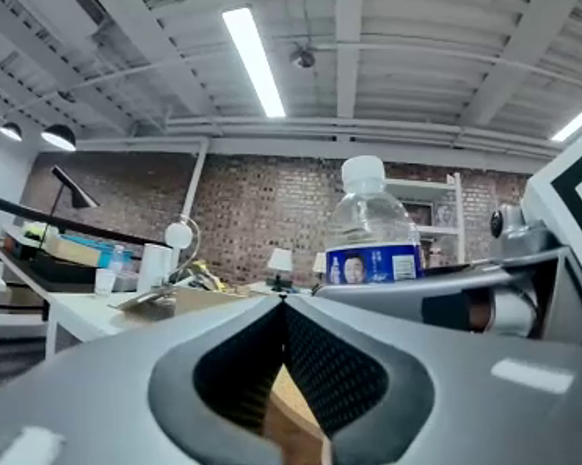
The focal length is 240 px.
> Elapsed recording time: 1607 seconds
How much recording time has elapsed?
1607 seconds
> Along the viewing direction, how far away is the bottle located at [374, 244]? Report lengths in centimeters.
14 cm
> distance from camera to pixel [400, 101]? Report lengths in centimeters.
240 cm
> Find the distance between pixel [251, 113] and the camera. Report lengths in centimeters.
302 cm
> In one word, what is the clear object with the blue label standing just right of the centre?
Bottle
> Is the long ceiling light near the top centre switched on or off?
The long ceiling light is switched on.
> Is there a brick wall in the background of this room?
Yes, there is.
